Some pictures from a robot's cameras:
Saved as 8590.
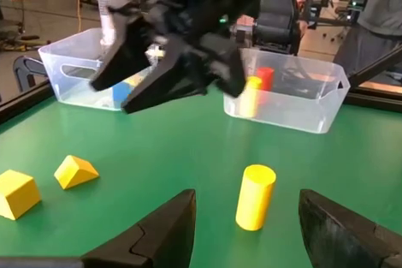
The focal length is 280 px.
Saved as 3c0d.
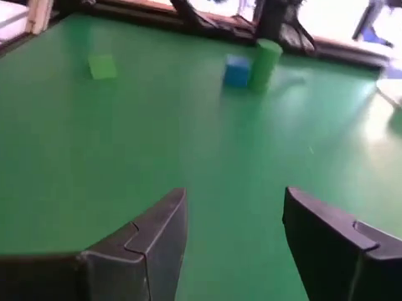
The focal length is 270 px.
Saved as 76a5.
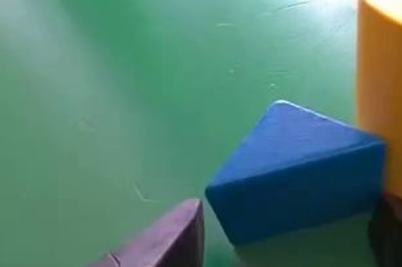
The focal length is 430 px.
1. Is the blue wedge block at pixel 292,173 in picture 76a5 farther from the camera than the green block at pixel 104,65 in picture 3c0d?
Nope
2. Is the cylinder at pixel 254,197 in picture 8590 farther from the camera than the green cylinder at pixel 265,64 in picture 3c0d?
Nope
